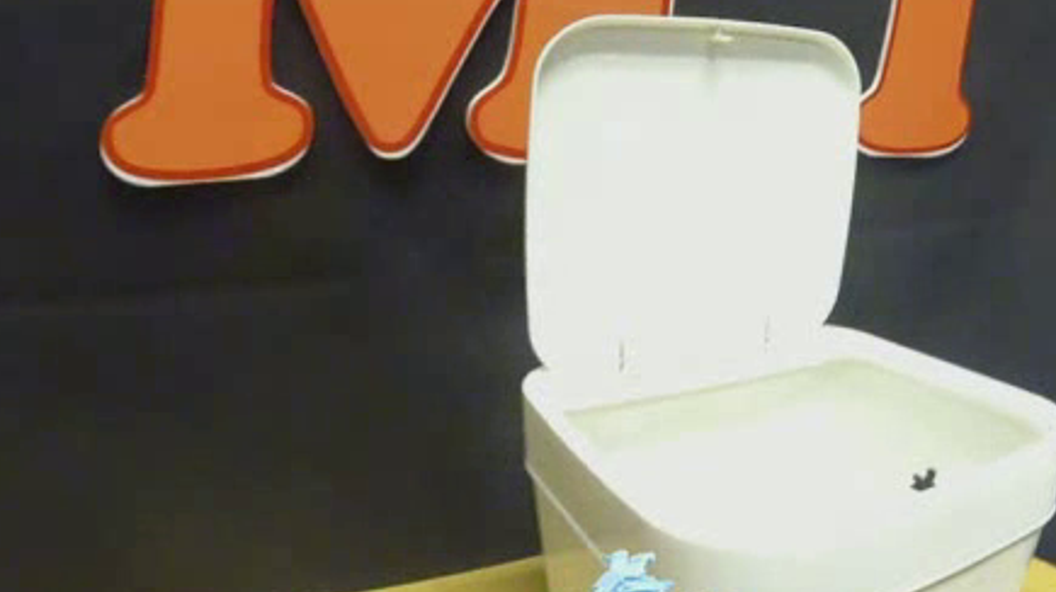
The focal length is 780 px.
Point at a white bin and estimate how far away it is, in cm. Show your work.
Location: (765, 447)
Edges: (530, 375), (1003, 385)
Span in pixels = sqrt((1003 - 530)^2 + (385 - 375)^2) = 473 px
True span: about 23.7 cm
Distance from the camera = focal length * true span / span in pixels = 780 * 23.7 / 473 = 39.1 cm
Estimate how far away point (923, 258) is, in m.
0.66
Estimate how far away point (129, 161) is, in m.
0.34
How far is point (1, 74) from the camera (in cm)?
28.1
